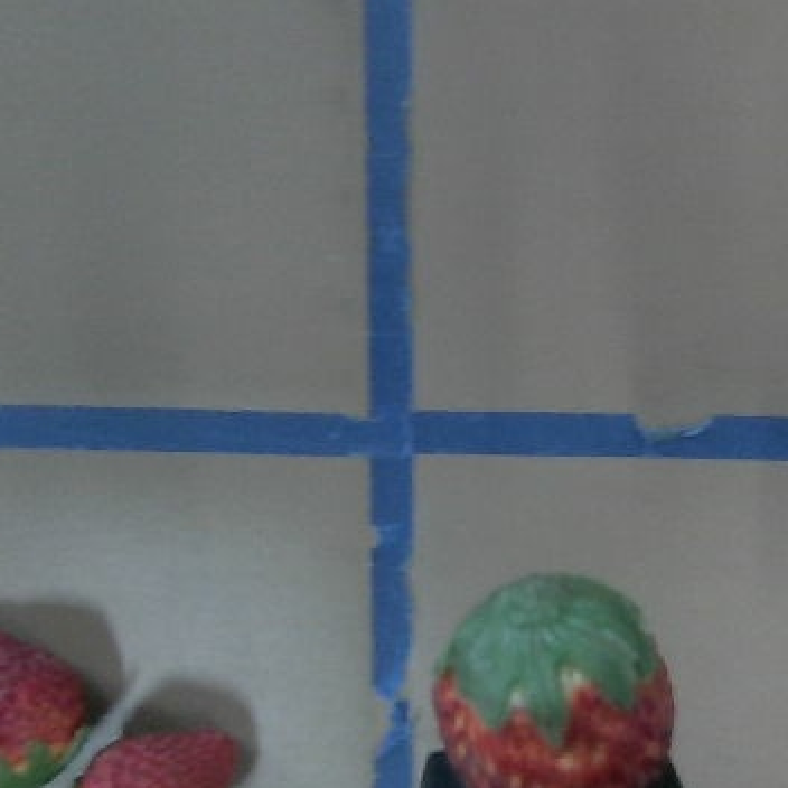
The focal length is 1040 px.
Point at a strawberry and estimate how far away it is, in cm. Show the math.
Position in the image: (551, 699)
Edges: (448, 756), (656, 652)
Apparent span = √((656 - 448)² + (756 - 652)²) = 233 px
True span ≈ 3.0 cm
Distance from the camera = focal length × true span / apparent span = 1040 × 3.0 / 233 = 13.4 cm
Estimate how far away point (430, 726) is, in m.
0.244
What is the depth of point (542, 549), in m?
0.235
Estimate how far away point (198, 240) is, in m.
0.225
